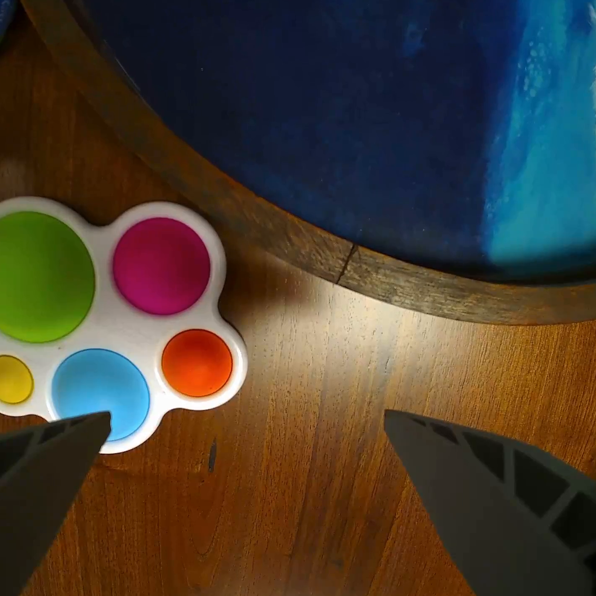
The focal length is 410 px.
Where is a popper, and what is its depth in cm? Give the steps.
Position in the image: (95, 325)
Edges: (89, 223), (122, 452)
Span in the image = sqrt((122 - 89)^2 + (452 - 223)^2) = 231 px
Actual span: about 11.1 cm
Distance = focal length * actual span / span in the image = 410 * 11.1 / 231 = 19.7 cm
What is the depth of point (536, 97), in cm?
16.0
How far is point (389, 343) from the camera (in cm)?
19.5
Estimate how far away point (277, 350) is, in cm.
19.5
